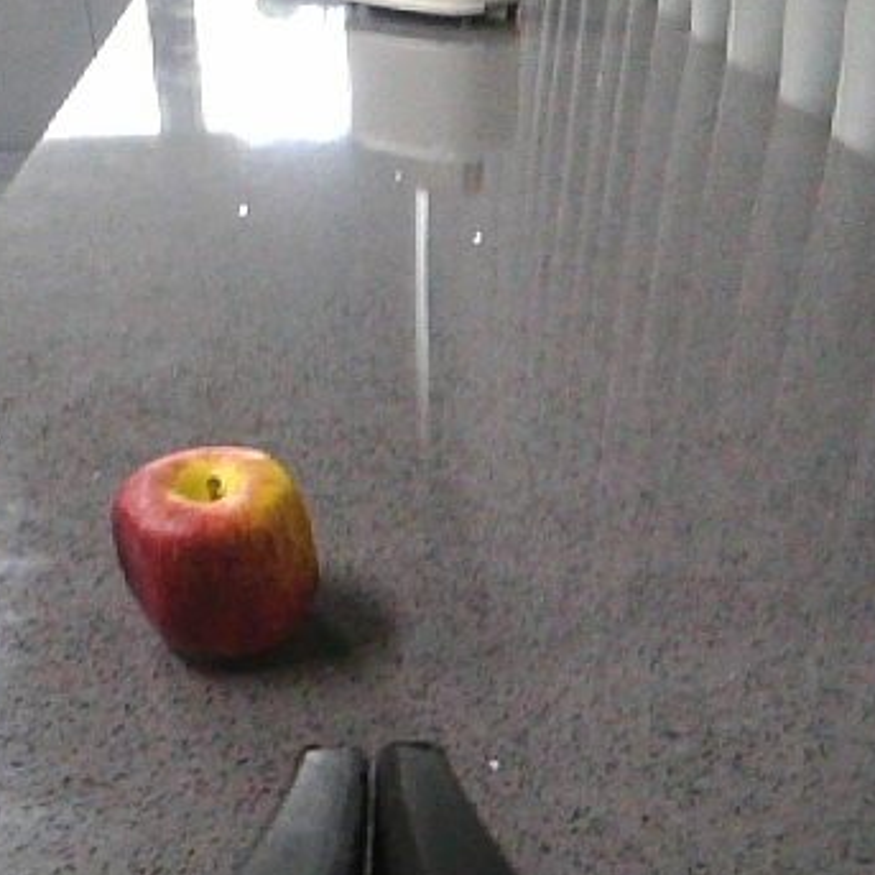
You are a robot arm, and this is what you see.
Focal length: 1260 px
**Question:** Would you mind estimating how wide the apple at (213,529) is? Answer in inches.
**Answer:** 2.6 inches

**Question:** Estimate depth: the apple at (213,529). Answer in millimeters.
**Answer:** 422 millimeters

